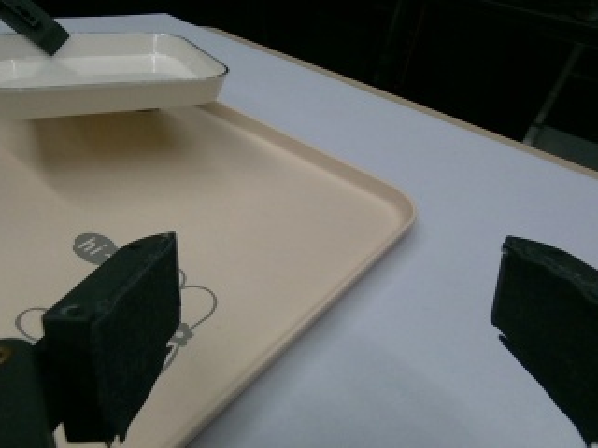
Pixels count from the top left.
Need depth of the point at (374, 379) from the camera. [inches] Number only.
7.3
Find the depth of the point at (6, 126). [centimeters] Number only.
30.4
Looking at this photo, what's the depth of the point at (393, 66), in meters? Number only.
1.330
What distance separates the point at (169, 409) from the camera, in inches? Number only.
6.0
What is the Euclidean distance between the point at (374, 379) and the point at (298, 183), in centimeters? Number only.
15.8
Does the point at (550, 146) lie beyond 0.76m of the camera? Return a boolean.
true
